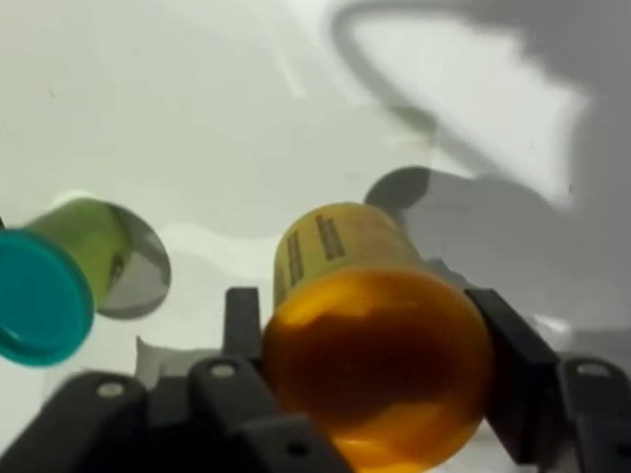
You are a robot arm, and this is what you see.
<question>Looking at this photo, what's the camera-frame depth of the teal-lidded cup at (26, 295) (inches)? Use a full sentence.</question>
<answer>The depth of the teal-lidded cup at (26, 295) is 10 inches.</answer>
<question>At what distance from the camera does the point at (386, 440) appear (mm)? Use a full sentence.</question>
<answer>Measured from the camera, the point at (386, 440) is 152 millimeters away.</answer>
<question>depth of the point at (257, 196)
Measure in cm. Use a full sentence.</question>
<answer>The point at (257, 196) is at a depth of 27 centimeters.</answer>
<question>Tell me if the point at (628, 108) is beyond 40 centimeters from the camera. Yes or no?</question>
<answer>no</answer>
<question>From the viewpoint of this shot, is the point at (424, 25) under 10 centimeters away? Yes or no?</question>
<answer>no</answer>
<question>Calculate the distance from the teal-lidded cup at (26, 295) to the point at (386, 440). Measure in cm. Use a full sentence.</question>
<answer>Measured in 3D, the distance from the teal-lidded cup at (26, 295) to the point at (386, 440) is 15 centimeters.</answer>
